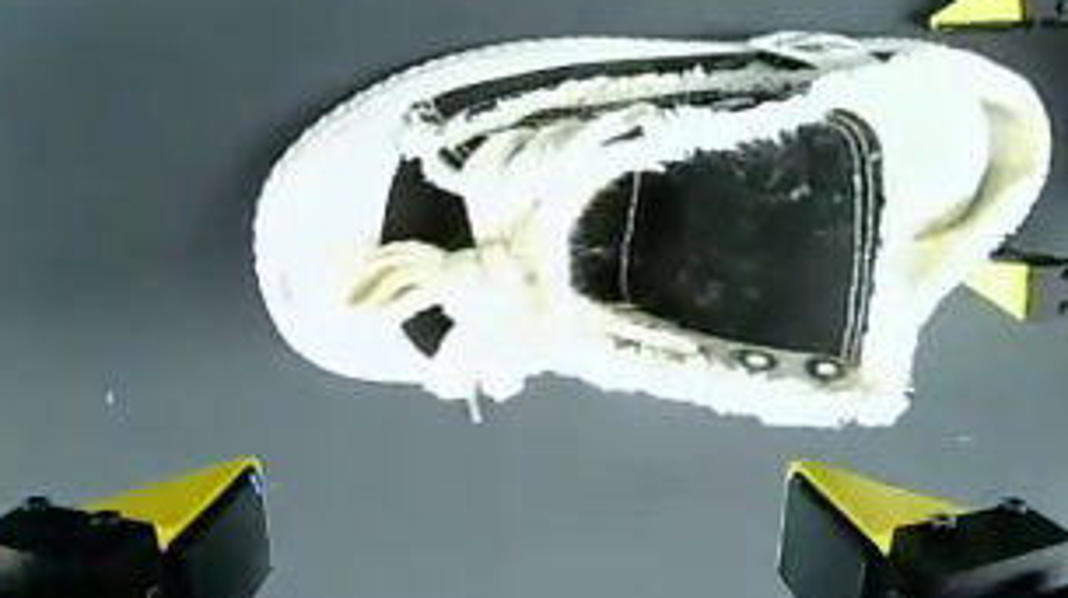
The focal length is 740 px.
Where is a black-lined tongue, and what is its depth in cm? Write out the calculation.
Position in the image: (744, 246)
Opposite edges: (596, 198), (876, 242)
Span in pixels = sqrt((876 - 596)^2 + (242 - 198)^2) = 283 px
True span ≈ 6.7 cm
Distance = focal length * true span / span in pixels = 740 * 6.7 / 283 = 17.5 cm
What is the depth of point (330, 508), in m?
0.27
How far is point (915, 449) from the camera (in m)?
0.28
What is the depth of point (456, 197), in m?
0.19
